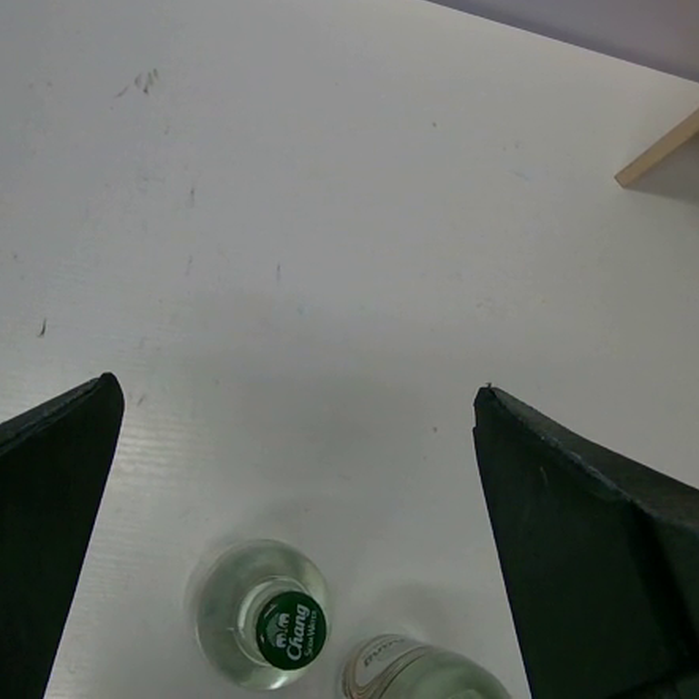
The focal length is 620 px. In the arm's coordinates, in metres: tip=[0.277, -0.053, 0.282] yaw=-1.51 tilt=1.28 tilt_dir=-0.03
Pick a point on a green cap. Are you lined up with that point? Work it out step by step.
Green cap: pixel (293, 620)
Spot straight below the gripper: (196, 507)
Error right in the picture ≈ 0.026 m
Error up in the picture ≈ -0.056 m
Picture right, in the arm's axes = (cos(yaw), sin(yaw)) = (cos(-1.51), sin(-1.51)) = (0.061, -0.998)
Picture up, in the arm's axes = (-sin(yaw), cos(yaw)) = (0.998, 0.061)
Move = error right × picture right + error up × picture up = 0.026 × (0.061, -0.998) + (-0.056) × (0.998, 0.061) = (-0.054, -0.029) m
Goal = tip + move = (0.277, -0.053) + (-0.054, -0.029) = (0.223, -0.082) m
Distance to move = √((-0.054)² + (-0.029)²) = 0.061 m
Lined up (within 0.02 m)? 0.061 ≥ 0.02, so no
